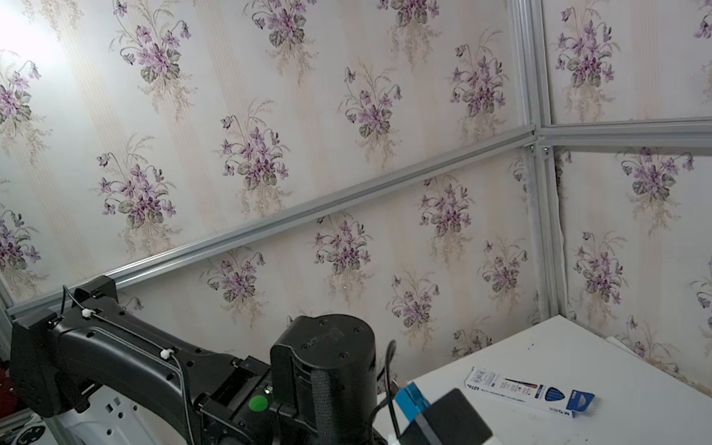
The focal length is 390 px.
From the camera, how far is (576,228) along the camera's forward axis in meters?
0.842

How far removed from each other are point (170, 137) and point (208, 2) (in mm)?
207

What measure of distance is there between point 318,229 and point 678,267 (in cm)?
59.3

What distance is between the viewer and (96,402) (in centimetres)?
37.6

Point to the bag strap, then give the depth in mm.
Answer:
(323, 404), 242 mm

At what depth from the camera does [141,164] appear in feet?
2.101

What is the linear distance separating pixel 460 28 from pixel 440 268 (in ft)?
1.408

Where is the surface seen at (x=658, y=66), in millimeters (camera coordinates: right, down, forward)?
(431, -206, 619)

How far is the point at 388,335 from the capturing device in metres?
0.840

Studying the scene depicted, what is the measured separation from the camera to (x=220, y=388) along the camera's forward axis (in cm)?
29.9

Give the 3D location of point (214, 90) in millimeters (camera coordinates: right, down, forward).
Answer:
(-238, -204, 656)

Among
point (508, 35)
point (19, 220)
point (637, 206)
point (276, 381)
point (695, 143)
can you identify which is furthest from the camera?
point (508, 35)

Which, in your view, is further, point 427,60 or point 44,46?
point 427,60

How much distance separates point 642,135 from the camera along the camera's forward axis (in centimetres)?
63.7

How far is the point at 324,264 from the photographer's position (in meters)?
0.768

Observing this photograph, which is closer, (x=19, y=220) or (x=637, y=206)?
(x=19, y=220)

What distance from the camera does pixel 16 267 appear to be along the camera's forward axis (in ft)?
1.993

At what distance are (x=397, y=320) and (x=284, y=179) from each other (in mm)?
368
